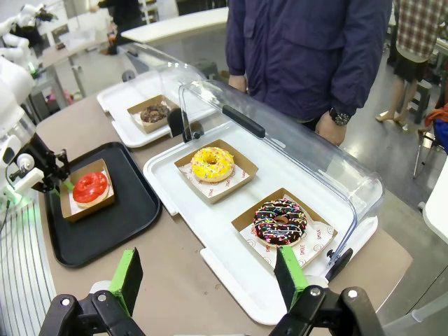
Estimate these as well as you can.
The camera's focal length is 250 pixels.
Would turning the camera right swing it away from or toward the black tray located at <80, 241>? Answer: Away from.
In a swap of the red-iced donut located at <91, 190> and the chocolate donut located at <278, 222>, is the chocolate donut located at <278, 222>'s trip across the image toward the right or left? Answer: Left.
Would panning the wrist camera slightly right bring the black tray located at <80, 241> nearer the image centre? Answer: No.
